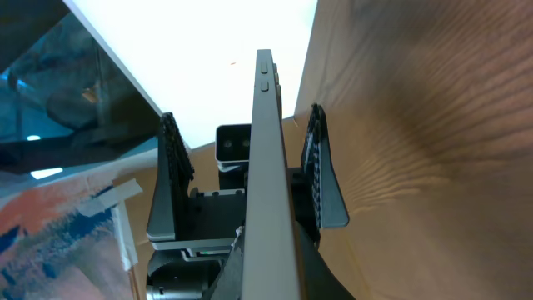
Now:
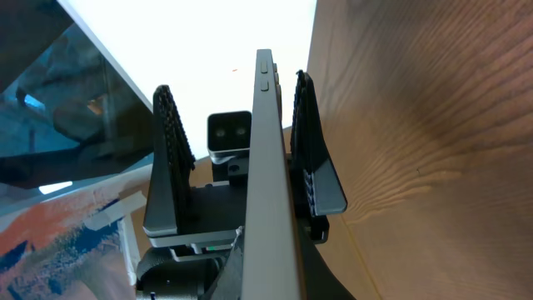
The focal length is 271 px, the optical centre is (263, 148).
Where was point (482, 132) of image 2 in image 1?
[472, 144]
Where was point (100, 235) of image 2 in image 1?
[94, 221]
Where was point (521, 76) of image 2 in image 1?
[512, 97]
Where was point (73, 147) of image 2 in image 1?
[67, 135]
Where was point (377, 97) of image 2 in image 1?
[374, 99]
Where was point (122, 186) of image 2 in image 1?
[116, 173]
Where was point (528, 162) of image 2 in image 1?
[511, 176]
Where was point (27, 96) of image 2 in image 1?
[19, 81]
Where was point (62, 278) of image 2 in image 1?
[56, 263]
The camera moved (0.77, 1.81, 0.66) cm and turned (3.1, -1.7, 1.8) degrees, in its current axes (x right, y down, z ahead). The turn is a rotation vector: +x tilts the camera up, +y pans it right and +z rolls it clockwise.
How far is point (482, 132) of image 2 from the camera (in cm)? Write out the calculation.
Match in image 1: (472, 144)
Lens distortion: small
Corrected for the turn = (472, 144) rotated by (-3.1, 1.7, -1.8) degrees = (485, 152)
Disparity in y = 152 − 132 = 20 px
Pixels from centre = 152 − 148 = 4 px
Depth = (focal length × move down − pixels from centre × move ahead) / disparity = (271 × 1.81 − 4 × 0.66) / 20 = (490.51 − 2.64) / 20 = 487.87 / 20 = 24.4 cm
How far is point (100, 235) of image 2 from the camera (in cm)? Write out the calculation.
Match in image 1: (94, 221)
Lens distortion: small
Corrected for the turn = (94, 221) rotated by (-3.1, 1.7, -1.8) degrees = (105, 241)
Disparity in y = 241 − 235 = 6 px, too small to triangulate
Depth ≈ 75.9 cm
